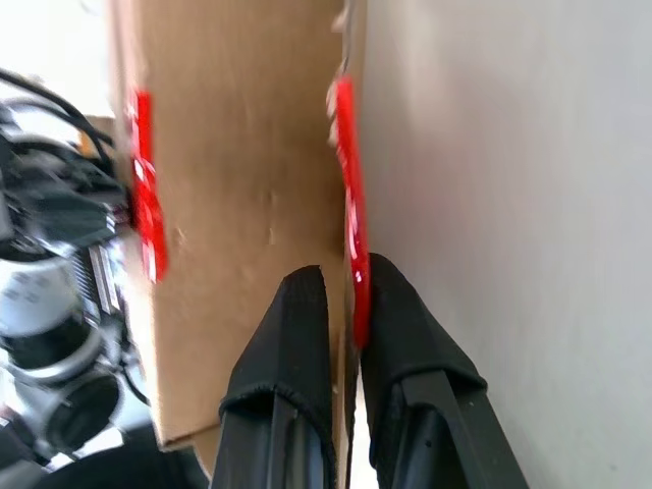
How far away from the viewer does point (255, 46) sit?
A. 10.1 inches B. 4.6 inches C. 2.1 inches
B
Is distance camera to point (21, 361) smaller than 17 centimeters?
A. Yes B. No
B
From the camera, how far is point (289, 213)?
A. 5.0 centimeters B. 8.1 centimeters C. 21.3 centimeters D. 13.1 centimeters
D
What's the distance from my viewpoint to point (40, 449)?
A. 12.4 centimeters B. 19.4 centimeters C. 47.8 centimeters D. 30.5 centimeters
D
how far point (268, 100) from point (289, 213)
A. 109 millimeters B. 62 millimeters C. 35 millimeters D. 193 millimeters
C
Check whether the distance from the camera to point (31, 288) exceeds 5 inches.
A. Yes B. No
A
